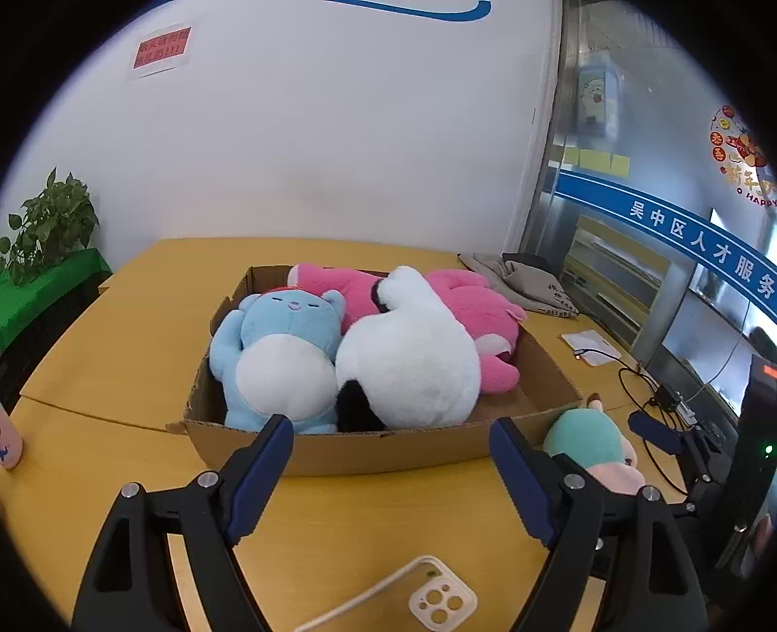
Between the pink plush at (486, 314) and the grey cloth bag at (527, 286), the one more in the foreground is the pink plush.
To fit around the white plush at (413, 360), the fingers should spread 135 mm.
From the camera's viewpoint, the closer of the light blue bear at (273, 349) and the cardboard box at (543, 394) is the light blue bear.
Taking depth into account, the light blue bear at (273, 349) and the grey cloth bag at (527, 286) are 728 mm apart.
